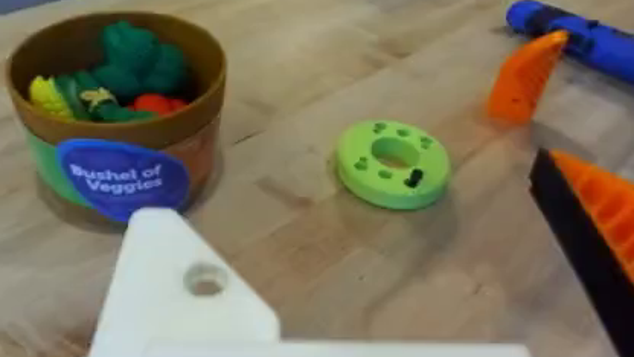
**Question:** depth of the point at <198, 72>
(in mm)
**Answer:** Approximately 393 millimetres.

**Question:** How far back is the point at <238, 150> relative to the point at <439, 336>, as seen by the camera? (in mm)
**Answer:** Approximately 99 millimetres.

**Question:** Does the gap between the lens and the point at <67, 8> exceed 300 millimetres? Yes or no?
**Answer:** Yes.

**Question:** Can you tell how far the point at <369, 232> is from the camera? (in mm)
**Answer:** Approximately 397 millimetres.

